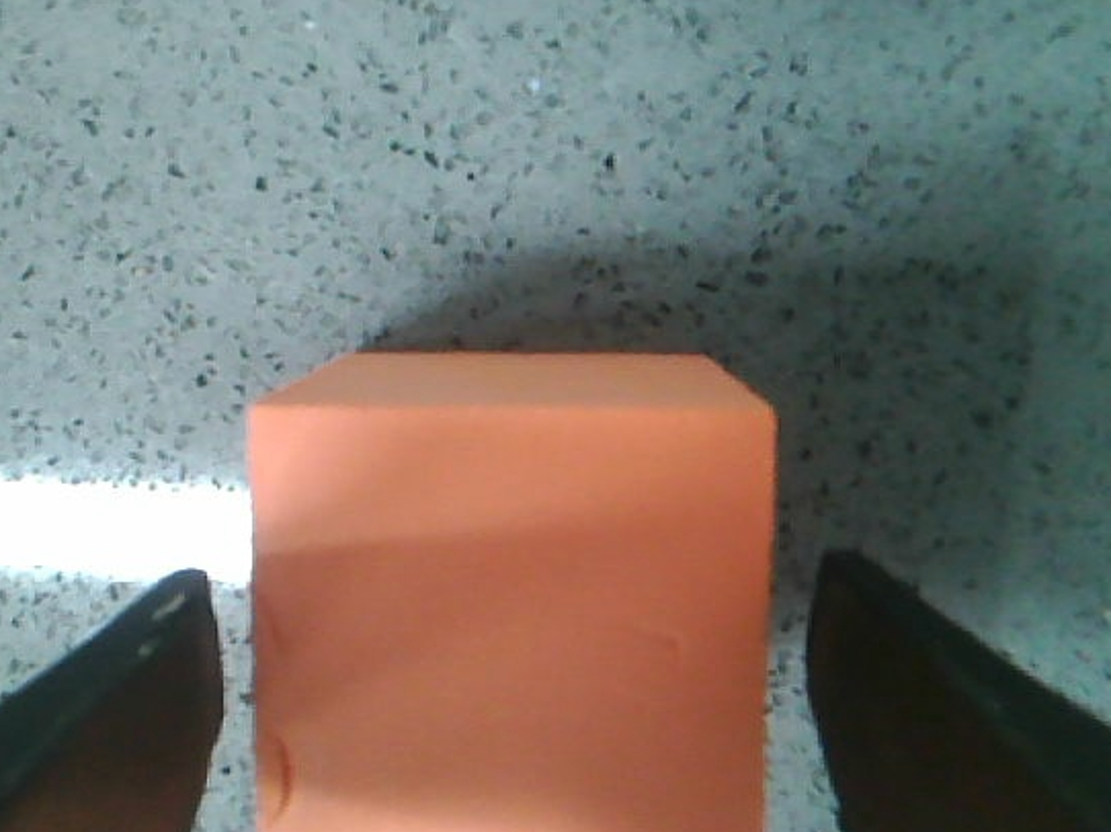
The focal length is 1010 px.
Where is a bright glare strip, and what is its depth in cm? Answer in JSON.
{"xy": [37, 523], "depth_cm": 18.2}
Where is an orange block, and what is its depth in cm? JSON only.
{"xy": [511, 548], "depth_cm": 11.7}
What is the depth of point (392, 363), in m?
0.162
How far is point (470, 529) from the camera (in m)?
0.117
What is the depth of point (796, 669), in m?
0.178
